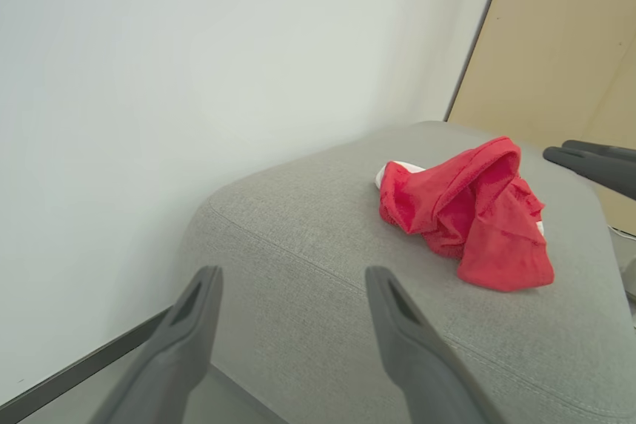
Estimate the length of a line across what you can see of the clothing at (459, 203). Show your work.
Physical size ~ 12.7 cm
Edges: (450, 159), (478, 284)
Size in the image = sqrt((478 - 450)**2 + (284 - 159)**2) = 128 px
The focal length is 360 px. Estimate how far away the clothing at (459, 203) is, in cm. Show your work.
Depth = focal length * physical size / size in the image = 360 * 12.7 / 128 = 35.7 cm
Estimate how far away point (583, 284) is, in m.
0.394
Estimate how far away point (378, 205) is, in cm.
46.3
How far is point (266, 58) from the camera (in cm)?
59.2
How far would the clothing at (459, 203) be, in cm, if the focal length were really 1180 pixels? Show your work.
Depth = focal length * physical size / size in the image = 1180 * 12.7 / 128 = 117.1 cm
